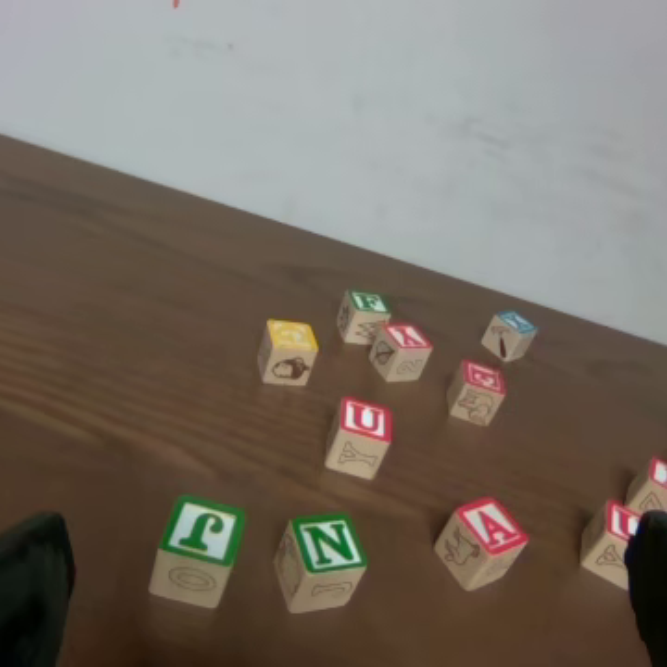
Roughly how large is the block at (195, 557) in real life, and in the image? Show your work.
Real span: about 4.1 cm
Edge pixels: (184, 601), (211, 502)
Apparent span = sqrt((211 - 184)^2 + (601 - 502)^2) = 103 px
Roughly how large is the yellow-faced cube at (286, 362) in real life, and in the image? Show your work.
Real span: about 4.1 cm
Edge pixels: (284, 385), (291, 322)
Apparent span = sqrt((291 - 284)^2 + (385 - 322)^2) = 63 px
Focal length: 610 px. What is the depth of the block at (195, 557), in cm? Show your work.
Distance from the camera = focal length * real span / apparent span = 610 * 4.1 / 103 = 24.3 cm
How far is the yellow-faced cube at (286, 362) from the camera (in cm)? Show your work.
Distance from the camera = focal length * real span / apparent span = 610 * 4.1 / 63 = 39.7 cm
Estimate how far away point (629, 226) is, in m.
0.597
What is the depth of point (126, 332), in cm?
39.5
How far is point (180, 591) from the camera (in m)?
0.252
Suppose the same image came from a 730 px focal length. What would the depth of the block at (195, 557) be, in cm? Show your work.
Distance from the camera = focal length * real span / apparent span = 730 * 4.1 / 103 = 29.1 cm
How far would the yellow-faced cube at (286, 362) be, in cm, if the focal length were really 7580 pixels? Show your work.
Distance from the camera = focal length * real span / apparent span = 7580 * 4.1 / 63 = 493.3 cm
